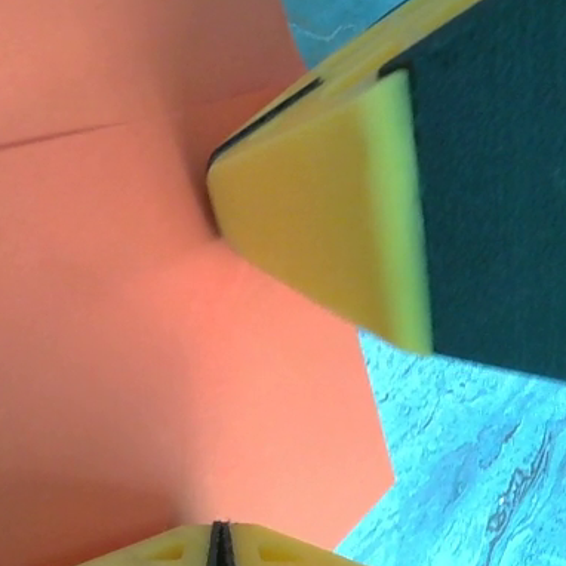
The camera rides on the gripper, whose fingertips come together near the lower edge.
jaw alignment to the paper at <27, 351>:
Left by 26 millimeters, up by 36 millimeters
